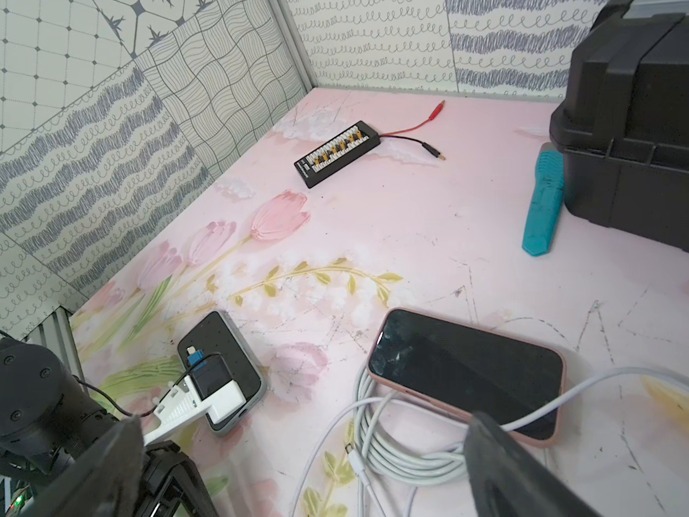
Q1. Can you tell how far the spot at (510, 203) is from the camera? Use centimeters.
A1. Around 44.8 cm

Q2. Figure out whether the spot at (632, 61) or the spot at (436, 195) is nearer the camera.
A2. The spot at (632, 61)

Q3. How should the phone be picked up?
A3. Move the white cable lying across it aside first, then grip the phone gently by its edges.

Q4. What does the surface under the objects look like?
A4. It is a pale pink tabletop with a floral print of tulips and leafy stems, marked with some scuffs.

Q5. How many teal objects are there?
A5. Just one

Q6. From the camera, how far is the spot at (412, 463)? Use centimeters.
A6. Around 31.1 cm

Q7. What depth does the camera see the spot at (461, 373) at? Use centimeters.
A7. Around 32.7 cm

